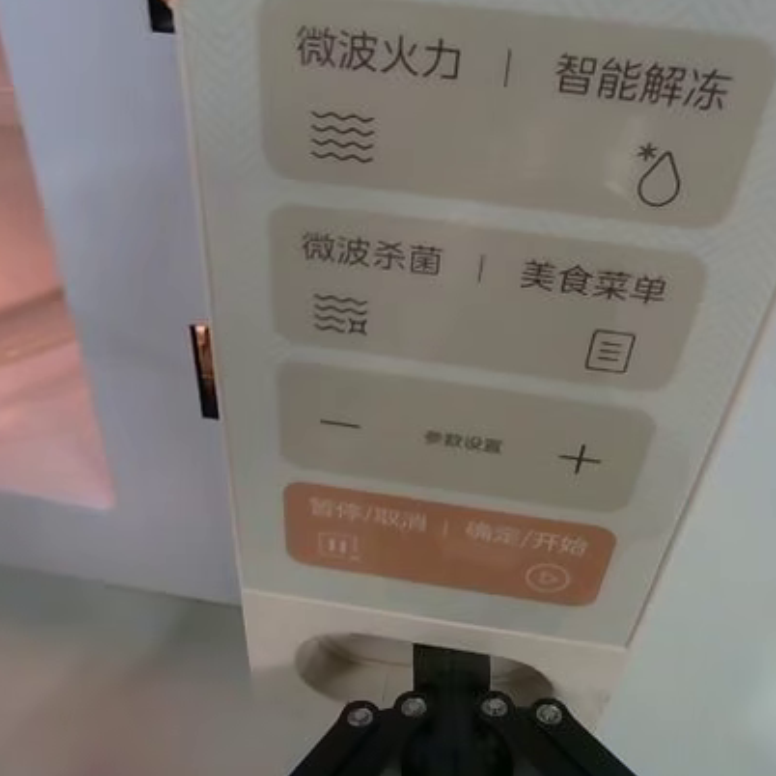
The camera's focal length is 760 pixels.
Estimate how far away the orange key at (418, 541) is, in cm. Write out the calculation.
Actual span ~ 5.9 cm
Edge pixels: (283, 521), (606, 569)
Span in the image = sqrt((606 - 283)**2 + (569 - 521)**2) = 327 px
Distance = focal length * actual span / span in the image = 760 * 5.9 / 327 = 13.7 cm
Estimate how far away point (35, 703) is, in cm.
19.6
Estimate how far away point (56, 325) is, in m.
0.246
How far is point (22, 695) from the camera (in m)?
0.198
